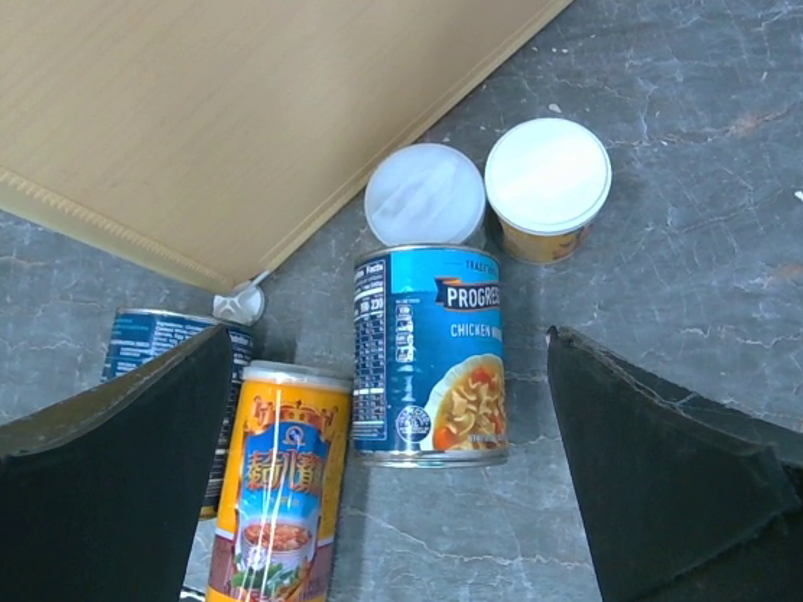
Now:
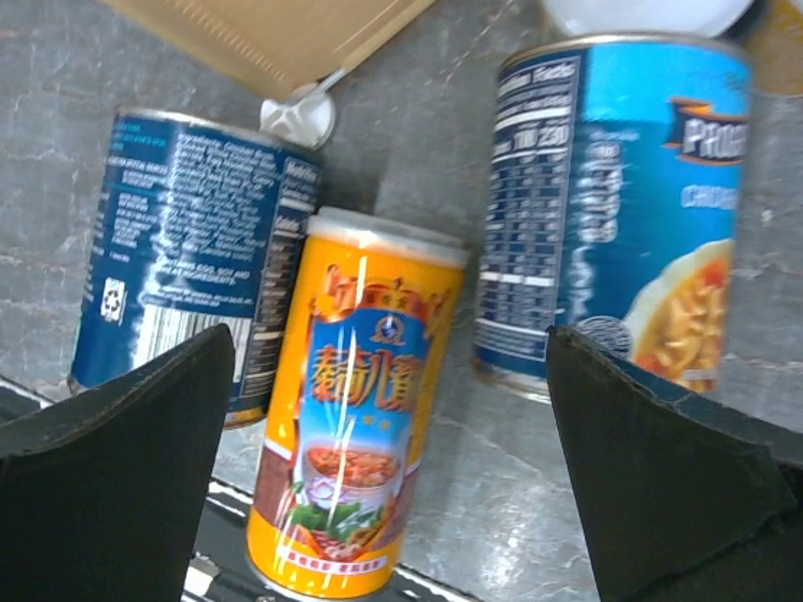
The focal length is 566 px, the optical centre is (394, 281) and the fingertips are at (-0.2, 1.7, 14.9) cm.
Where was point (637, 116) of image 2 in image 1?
[418, 288]
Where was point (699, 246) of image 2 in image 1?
[466, 358]
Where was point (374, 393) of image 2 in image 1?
[287, 480]
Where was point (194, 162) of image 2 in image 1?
[166, 338]
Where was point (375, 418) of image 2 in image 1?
[289, 498]
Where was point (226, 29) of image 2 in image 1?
[181, 257]
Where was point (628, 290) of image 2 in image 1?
[426, 389]
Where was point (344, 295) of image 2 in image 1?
[264, 415]
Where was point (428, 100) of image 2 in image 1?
[325, 285]
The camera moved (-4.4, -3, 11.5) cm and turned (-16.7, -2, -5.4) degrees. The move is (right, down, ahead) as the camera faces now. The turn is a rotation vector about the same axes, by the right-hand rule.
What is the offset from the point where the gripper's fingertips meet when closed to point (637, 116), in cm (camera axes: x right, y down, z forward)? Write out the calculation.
Match in image 1: (418, 288)
Lens distortion: small
With the camera's turn undone = (418, 288) rotated by (16.7, 2, 5.4) degrees = (447, 122)
Shift in x = 447 - 637 = -190 px
Pixels from centre = 447 - 394 = 53 px
Depth = (focal length * move right - pixels from centre * move ahead) / shift = (566 * (-4.4) - 53 * 11.5) / (-190) = (-2490.4 - 609.5) / (-190) = -3099.9 / (-190) = 16.3 cm
Right of the camera = (x - centre x) * depth / focal length = (637 - 394) * 16.3 / 566 = 7.0 cm
Down from the camera = (y - centre y) * depth / focal length = (116 - 281) * 16.3 / 566 = -4.8 cm
Offset = (right, down, depth) - fingertips = (7.0, -4.8, 16.3) - (-0.2, 1.7, 14.9) = (7.2, -6.5, 1.4) cm
Is that point where the fingertips would close? no
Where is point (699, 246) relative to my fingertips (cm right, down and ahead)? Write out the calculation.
Match in image 1: (466, 358)
Lens distortion: small
With the camera's turn undone = (466, 358) rotated by (16.7, 2, 5.4) degrees = (487, 200)
Shift in x = 487 - 699 = -212 px
Pixels from centre = 487 - 394 = 93 px
Depth = (focal length * move right - pixels from centre * move ahead) / shift = (566 * (-4.4) - 93 * 11.5) / (-212) = (-2490.4 - 1069.5) / (-212) = -3559.9 / (-212) = 16.8 cm
Right of the camera: about 9.2 cm
Down from the camera: about -1.1 cm
Offset = (right, down, depth) - fingertips = (9.2, -1.1, 16.8) - (-0.2, 1.7, 14.9) = (9.4, -2.8, 1.9) cm
Is that point where the fingertips would close? no
